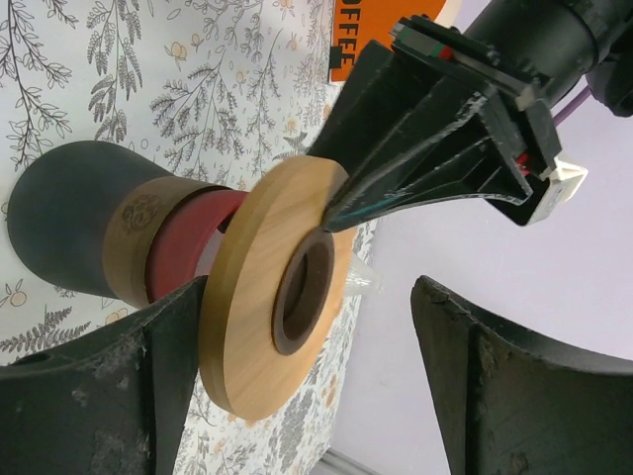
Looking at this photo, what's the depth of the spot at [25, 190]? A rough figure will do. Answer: approx. 20cm
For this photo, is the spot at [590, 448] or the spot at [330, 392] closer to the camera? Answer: the spot at [590, 448]
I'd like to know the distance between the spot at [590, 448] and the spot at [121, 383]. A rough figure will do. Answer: approx. 9cm
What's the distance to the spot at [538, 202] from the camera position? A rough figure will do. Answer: approx. 24cm
